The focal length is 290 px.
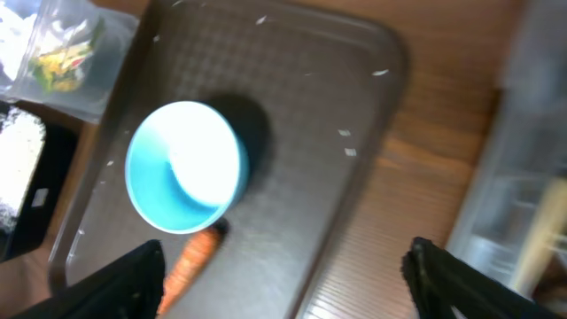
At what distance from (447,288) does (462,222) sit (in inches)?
7.38

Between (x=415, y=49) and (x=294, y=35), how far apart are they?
0.11 m

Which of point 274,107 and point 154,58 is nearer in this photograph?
point 274,107

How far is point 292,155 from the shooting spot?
0.910ft

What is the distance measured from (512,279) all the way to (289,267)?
0.555 ft

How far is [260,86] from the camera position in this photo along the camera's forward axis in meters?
0.29

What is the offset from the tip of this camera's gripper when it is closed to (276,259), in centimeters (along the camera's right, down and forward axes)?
(-0.4, 6.1, 17.8)

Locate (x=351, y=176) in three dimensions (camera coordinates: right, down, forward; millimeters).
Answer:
(63, 17, 259)

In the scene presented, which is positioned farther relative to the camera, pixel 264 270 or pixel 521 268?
pixel 264 270

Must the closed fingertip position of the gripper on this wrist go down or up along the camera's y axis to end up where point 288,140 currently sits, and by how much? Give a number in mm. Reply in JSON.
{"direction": "up", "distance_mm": 52}

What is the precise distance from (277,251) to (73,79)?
1.048 feet

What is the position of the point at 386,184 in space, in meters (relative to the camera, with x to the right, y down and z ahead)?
(0.093, 0.023, 0.251)

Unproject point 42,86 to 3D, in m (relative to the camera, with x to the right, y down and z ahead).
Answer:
(-0.310, -0.093, 0.369)

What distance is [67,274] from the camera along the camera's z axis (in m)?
0.35

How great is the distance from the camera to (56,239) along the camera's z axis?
35.7 centimetres

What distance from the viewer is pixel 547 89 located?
0.21 m

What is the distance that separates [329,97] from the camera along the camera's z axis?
10.69 inches

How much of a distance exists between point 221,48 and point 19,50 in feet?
0.88

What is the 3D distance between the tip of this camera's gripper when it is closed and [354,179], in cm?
17.6

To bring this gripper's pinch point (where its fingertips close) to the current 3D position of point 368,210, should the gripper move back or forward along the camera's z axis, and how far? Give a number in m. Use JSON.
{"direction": "forward", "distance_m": 0.159}

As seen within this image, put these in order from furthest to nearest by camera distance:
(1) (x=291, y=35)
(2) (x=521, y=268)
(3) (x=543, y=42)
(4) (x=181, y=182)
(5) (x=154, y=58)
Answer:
(5) (x=154, y=58) > (4) (x=181, y=182) > (1) (x=291, y=35) > (3) (x=543, y=42) > (2) (x=521, y=268)

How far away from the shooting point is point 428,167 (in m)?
0.24

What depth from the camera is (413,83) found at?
25.2cm

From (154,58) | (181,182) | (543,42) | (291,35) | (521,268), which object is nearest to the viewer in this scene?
(521,268)

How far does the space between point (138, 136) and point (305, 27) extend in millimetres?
194

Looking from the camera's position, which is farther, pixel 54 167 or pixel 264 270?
pixel 54 167

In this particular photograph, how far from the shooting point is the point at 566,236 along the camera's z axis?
0.20 meters
